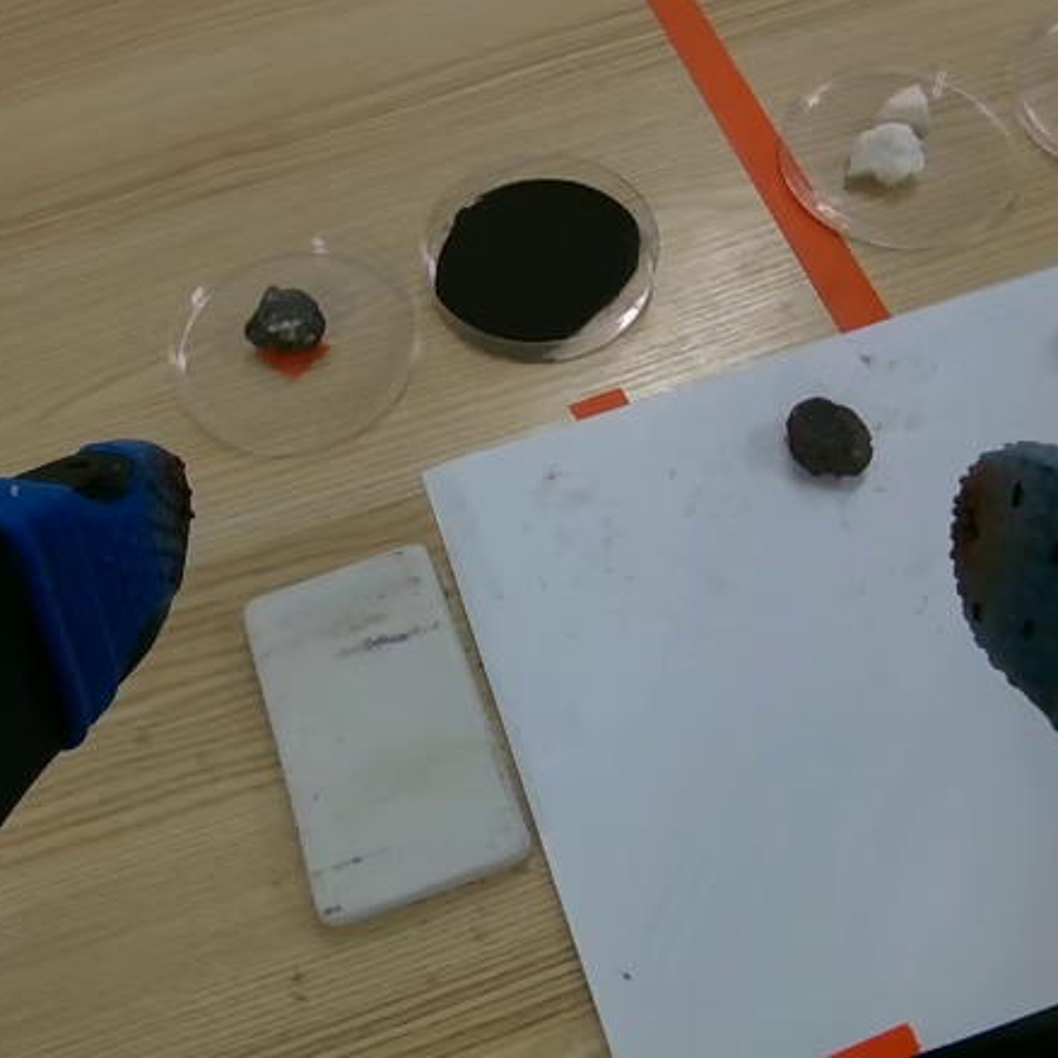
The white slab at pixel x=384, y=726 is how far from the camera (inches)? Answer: 11.2in.
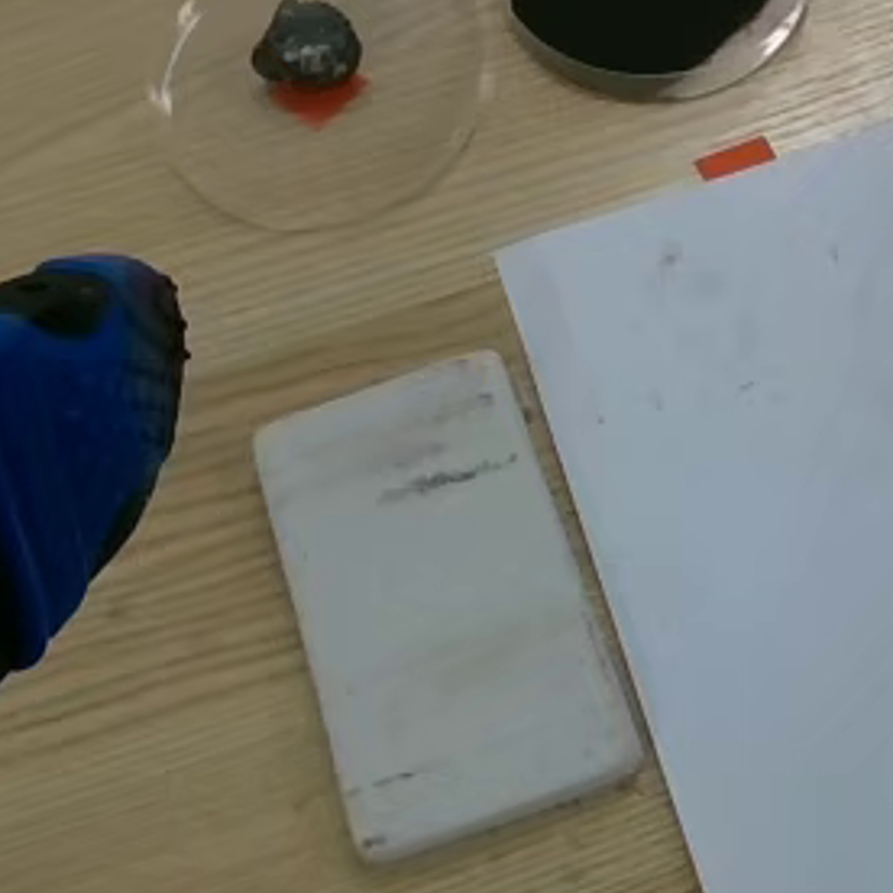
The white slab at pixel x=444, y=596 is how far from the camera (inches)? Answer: 11.2in.
